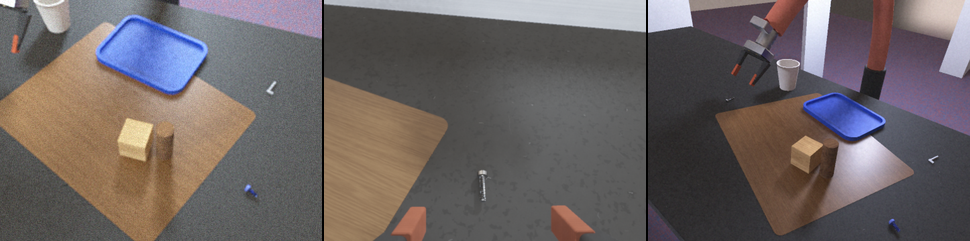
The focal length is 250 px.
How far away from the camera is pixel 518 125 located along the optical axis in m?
0.280

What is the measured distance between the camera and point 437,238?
19.2 centimetres

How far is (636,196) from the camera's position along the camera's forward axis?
236 millimetres

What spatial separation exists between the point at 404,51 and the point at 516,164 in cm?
22.7

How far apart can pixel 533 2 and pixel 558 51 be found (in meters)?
0.327

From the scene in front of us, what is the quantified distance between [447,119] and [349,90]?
0.398 ft

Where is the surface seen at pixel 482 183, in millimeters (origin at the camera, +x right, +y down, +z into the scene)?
(-2, 55, 220)

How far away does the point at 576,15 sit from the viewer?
68.3 centimetres

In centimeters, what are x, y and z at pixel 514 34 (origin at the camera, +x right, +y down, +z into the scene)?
(4.9, -14.3, 41.6)

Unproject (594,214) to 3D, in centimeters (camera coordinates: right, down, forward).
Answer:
(9.5, 8.1, 22.0)

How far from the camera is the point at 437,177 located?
0.226 m

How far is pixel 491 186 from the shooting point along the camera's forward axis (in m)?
0.226

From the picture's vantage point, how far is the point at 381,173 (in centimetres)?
22.1

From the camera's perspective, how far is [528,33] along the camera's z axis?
1.393 feet

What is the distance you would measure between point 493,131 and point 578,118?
10.6cm

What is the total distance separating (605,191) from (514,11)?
1.842 ft

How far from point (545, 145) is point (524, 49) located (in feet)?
0.597

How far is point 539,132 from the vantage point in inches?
10.89
